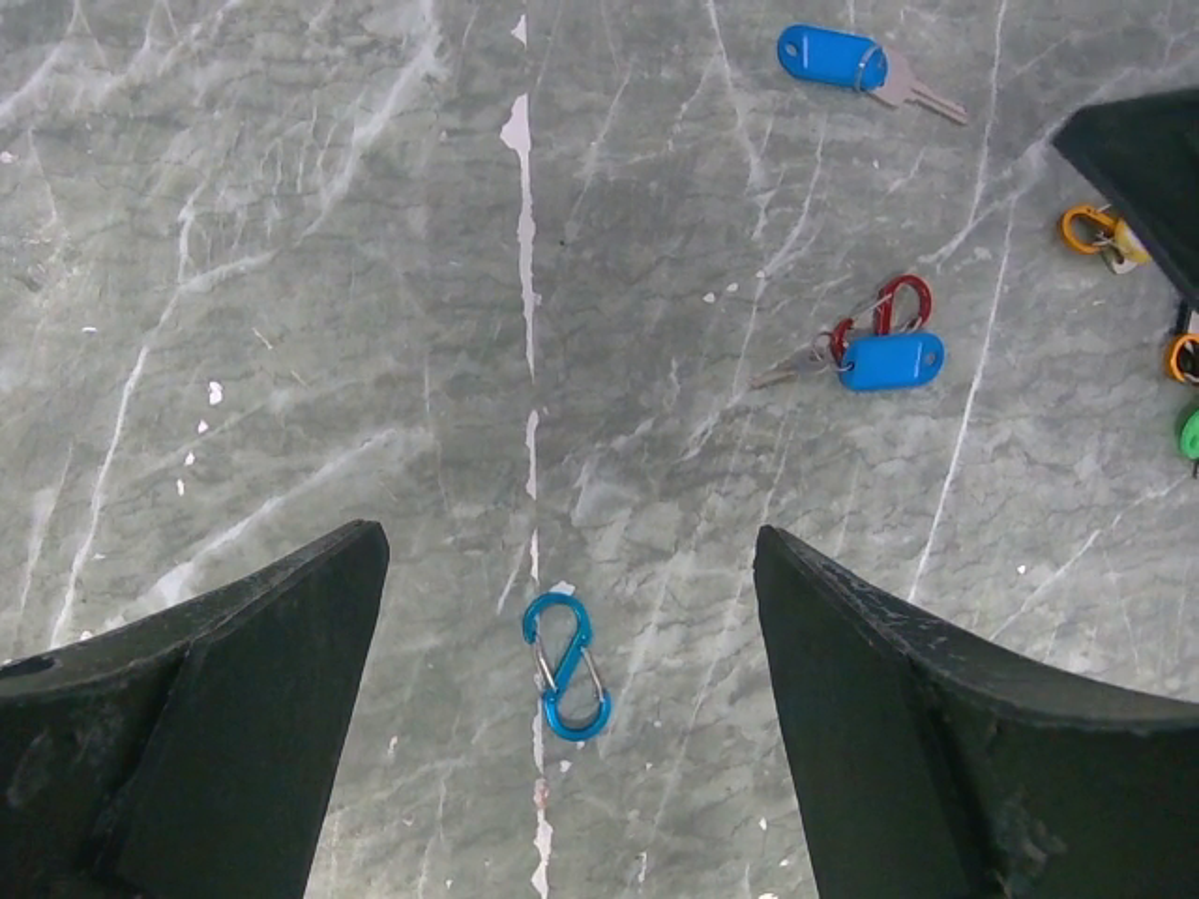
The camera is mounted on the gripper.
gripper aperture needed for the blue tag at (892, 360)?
2.1 centimetres
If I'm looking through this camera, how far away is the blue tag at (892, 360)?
28.7 centimetres
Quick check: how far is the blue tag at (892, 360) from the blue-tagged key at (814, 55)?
12.6 centimetres
